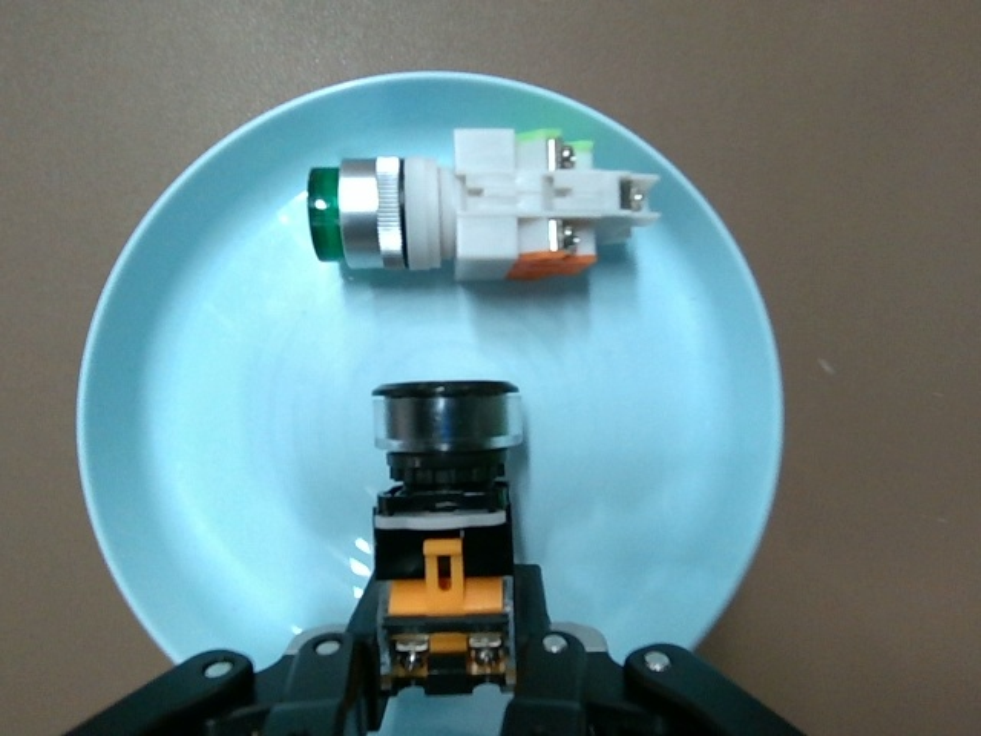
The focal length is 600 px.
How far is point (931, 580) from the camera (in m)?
0.192
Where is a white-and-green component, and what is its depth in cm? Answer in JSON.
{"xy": [482, 206], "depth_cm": 13.6}
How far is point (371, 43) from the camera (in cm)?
16.6
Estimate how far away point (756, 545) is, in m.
0.168
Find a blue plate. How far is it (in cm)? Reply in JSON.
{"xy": [183, 460], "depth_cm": 16.3}
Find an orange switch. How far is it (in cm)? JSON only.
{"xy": [446, 520], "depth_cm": 12.6}
